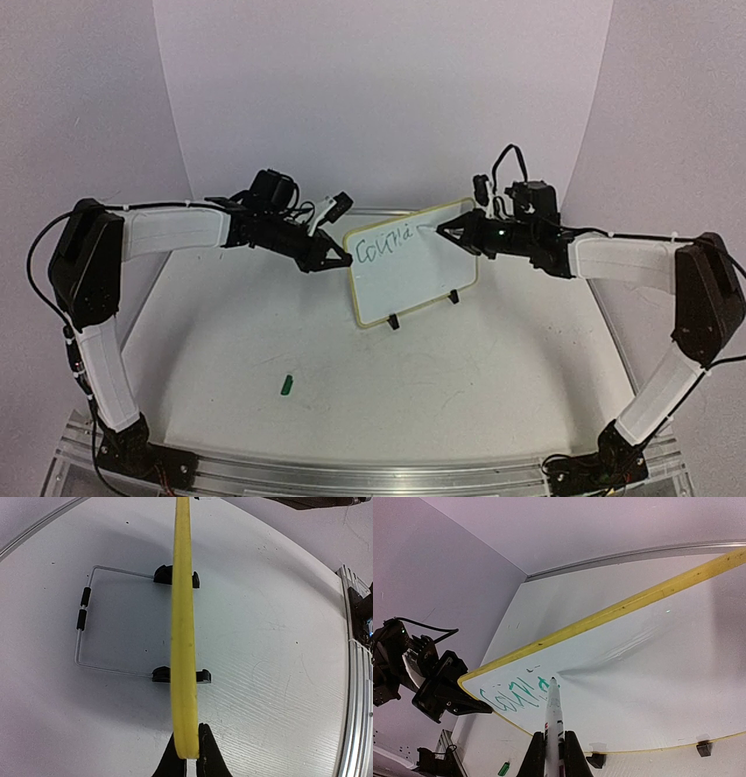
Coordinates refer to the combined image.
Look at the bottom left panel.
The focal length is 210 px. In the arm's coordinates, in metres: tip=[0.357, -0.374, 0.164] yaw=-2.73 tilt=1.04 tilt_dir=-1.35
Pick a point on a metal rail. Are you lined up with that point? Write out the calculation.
Metal rail: at (356, 683)
Where the gripper would land if it went straight down: (155, 737)
Error right in the image ≈ 0.411 m
Error up in the image ≈ 0.070 m
Image right, in the arm's axes = (cos(yaw), sin(yaw)) = (cos(-2.73), sin(-2.73)) = (-0.916, -0.400)
Image up, in the arm's axes = (-sin(yaw), cos(yaw)) = (0.400, -0.916)
Move = error right · image right + error up · image up = 0.411 · (-0.916, -0.400) + 0.070 · (0.400, -0.916) = (-0.348, -0.229) m
New position = tip + move = (0.357, -0.374) + (-0.348, -0.229) = (0.009, -0.603) m
Distance to move = √((-0.348)² + (-0.229)²) = 0.417 m
Lined up (within 0.02 m)? 0.417 ≥ 0.02, so no
